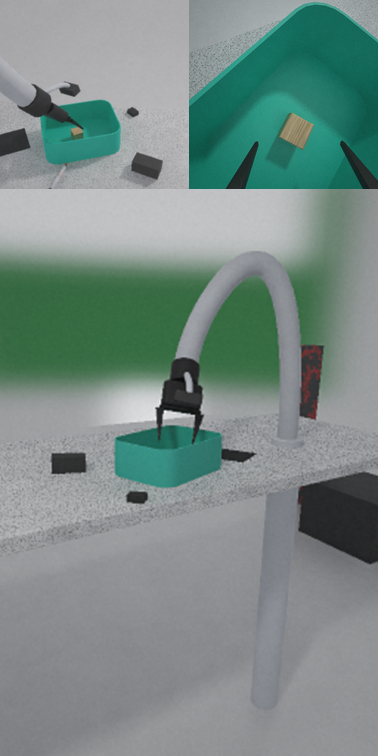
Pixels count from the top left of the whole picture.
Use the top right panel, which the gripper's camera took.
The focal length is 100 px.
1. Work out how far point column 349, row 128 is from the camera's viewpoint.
I'd estimate 5.8 in.
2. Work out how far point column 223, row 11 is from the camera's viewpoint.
I'd estimate 47.4 in.
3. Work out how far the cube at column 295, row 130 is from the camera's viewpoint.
I'd estimate 4.4 in.
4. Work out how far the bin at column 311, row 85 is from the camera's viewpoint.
I'd estimate 6.2 in.
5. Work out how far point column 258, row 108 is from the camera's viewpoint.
I'd estimate 5.6 in.
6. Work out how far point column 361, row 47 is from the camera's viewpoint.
I'd estimate 4.2 in.
